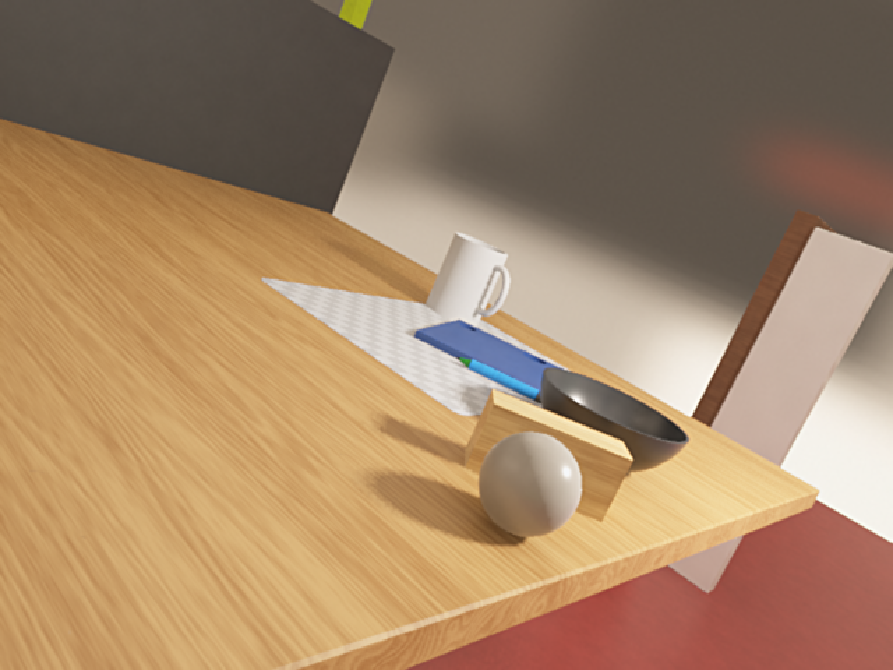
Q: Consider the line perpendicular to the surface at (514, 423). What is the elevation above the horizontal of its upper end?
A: Around 0°.
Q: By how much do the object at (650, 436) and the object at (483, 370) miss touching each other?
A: Around 4.7 cm.
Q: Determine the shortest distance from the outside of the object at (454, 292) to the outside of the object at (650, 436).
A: Around 28.8 cm.
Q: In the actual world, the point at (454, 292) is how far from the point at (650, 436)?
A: Around 47.1 cm.
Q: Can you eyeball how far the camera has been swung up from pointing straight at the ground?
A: Around 78°.
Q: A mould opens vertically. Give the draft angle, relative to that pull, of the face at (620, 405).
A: Around 19°.
